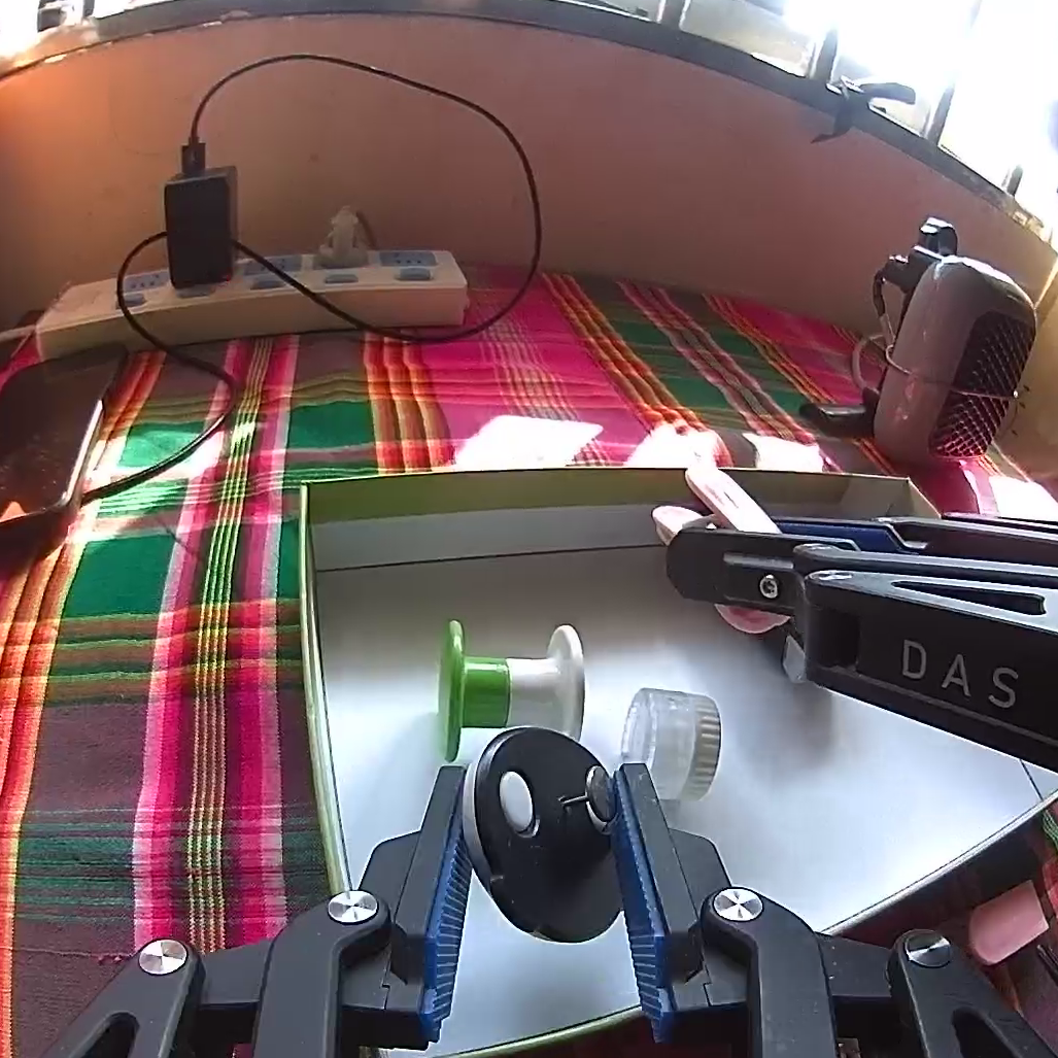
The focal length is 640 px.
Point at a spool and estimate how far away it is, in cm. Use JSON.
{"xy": [479, 692], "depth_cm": 14.5}
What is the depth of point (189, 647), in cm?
16.5
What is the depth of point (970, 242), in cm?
44.9
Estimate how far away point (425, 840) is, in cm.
9.2
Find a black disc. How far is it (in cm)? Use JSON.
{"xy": [548, 874], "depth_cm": 10.5}
